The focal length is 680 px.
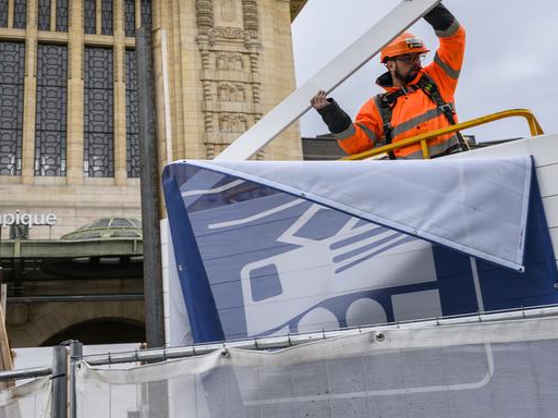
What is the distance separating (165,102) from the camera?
29.2ft

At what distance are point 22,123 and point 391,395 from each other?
70.2 feet

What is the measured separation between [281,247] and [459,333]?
11.2 feet

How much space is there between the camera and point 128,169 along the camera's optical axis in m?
22.9

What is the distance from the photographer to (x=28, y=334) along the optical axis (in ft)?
68.1

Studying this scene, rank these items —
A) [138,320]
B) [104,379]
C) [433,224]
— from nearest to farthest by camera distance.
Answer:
[104,379], [433,224], [138,320]

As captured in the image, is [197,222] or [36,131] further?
[36,131]

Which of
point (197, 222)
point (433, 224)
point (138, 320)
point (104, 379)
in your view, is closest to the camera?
point (104, 379)

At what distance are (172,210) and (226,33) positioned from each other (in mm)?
18689

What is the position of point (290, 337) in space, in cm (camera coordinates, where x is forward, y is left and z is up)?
(384, -6, -72)

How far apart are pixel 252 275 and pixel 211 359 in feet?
9.94

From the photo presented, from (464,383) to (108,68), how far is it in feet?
73.5

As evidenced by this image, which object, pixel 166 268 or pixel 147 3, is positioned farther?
pixel 147 3

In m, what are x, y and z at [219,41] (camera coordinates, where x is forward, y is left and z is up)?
(24.47, 2.15, 6.03)

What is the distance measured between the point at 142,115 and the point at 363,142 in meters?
2.88

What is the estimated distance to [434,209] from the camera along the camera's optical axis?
598cm

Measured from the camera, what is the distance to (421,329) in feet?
11.3

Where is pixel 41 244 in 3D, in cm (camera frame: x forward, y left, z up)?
(1905, 677, -101)

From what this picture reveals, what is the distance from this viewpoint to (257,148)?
8283mm

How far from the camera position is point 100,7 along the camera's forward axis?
2440 cm

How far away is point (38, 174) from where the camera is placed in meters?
22.0

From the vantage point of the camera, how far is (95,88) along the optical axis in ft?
77.0

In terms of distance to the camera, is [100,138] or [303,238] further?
[100,138]
